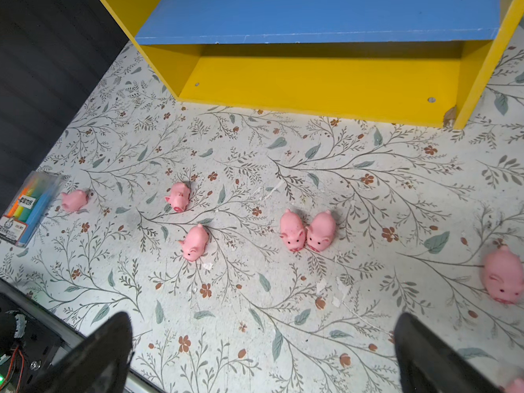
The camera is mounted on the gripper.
gripper lateral delta to the soft pink pig @ x=503, y=278 ... 234mm to the right
gripper approach offset of the soft pink pig @ x=503, y=278 ... 121mm
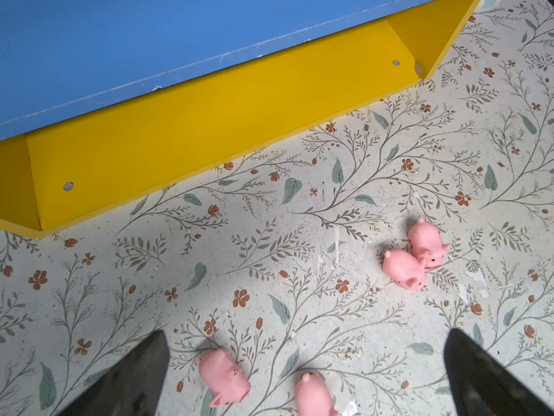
gripper lateral delta to the pink pig @ x=224, y=378 ... 66mm to the left
gripper approach offset of the pink pig @ x=224, y=378 ... 79mm
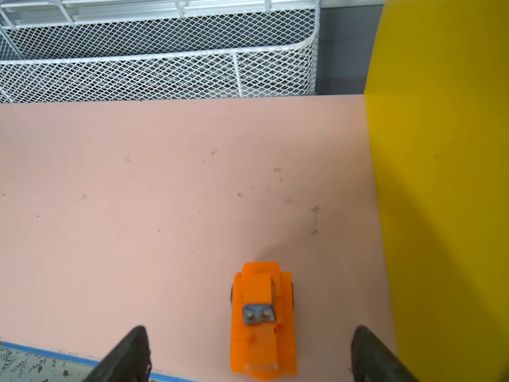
gripper lateral delta to the orange vehicle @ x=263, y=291 ... 6mm to the right
gripper approach offset of the orange vehicle ... 21mm
